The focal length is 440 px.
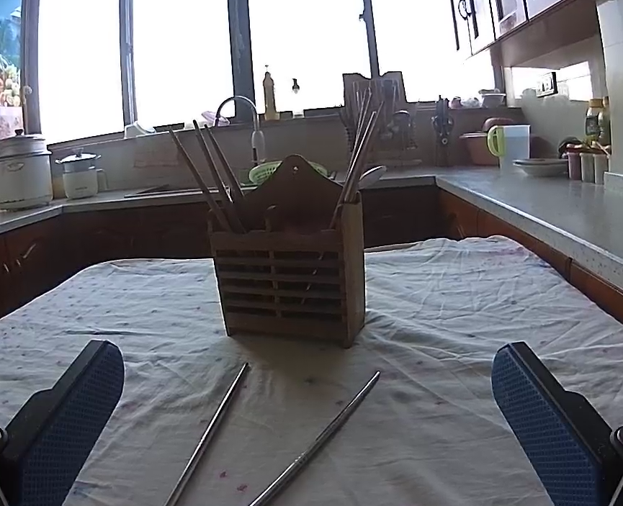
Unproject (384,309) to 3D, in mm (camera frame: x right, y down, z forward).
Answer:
(79, 63, 480)

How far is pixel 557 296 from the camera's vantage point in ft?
1.463

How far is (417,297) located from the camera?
0.503 metres

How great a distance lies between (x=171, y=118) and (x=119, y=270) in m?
1.556

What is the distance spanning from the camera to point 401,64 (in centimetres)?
191.9

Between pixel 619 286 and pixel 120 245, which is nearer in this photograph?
pixel 619 286

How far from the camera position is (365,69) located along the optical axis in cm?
193.8

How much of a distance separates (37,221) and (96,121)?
97.1 centimetres

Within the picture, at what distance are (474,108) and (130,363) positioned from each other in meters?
1.801

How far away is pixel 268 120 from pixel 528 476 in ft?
6.054

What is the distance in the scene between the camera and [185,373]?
0.372 m

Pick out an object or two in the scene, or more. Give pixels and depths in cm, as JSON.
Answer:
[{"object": "wooden holder", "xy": [289, 279], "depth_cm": 41.2}]

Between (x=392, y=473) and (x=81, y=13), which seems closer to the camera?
(x=392, y=473)

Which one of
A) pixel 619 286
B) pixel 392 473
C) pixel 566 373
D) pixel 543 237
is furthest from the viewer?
pixel 543 237

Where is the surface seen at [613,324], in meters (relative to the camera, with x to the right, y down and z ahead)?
(0.291, 0.076, 0.353)

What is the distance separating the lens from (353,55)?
1.926 meters

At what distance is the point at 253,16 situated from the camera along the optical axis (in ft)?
6.265

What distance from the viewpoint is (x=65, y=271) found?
4.962 feet
